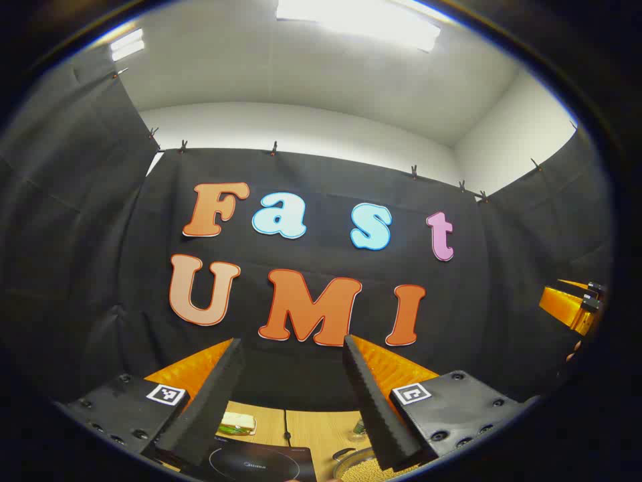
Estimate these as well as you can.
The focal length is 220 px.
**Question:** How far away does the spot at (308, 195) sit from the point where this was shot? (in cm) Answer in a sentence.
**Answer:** The depth of the spot at (308, 195) is 96.2 cm.

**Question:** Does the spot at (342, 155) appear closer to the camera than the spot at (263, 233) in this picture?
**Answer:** no

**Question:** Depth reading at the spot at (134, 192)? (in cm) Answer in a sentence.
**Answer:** Judging by eye, the spot at (134, 192) is 77.9 cm from the camera.

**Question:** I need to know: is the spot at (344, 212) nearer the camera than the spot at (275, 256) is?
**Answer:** no

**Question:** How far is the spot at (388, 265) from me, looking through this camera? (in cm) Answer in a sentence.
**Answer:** In this image, the depth of the spot at (388, 265) is roughly 84.4 cm.

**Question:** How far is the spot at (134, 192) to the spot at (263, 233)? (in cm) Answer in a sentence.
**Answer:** Going straight from the spot at (134, 192) to the spot at (263, 233) covers 78.3 cm.

